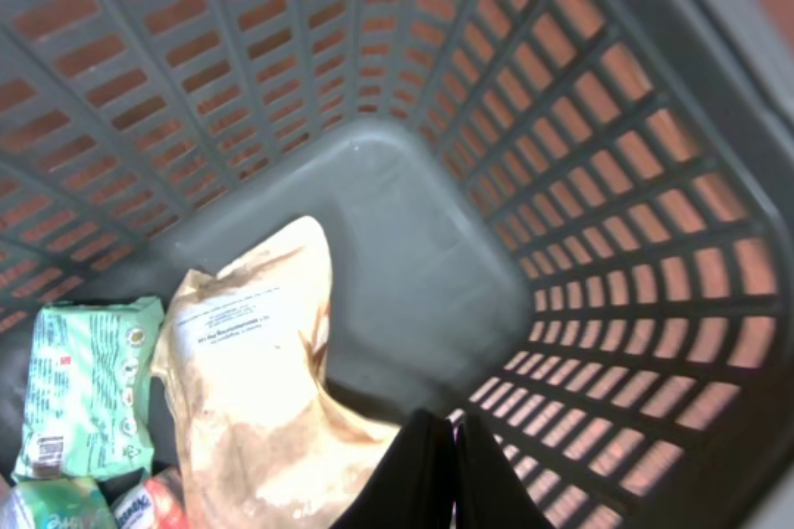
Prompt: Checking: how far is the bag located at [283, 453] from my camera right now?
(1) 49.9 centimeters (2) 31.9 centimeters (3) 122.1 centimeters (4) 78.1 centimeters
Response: (2)

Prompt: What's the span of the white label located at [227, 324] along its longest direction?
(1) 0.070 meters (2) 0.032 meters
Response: (1)

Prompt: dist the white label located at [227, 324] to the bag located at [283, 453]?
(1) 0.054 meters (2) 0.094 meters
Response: (2)

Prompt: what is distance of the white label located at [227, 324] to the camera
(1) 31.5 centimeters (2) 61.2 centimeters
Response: (1)

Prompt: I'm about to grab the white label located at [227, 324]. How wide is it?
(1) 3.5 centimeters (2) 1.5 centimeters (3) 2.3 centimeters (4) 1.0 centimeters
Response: (1)

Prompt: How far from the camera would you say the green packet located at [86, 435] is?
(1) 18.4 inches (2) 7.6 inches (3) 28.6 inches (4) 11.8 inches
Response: (4)

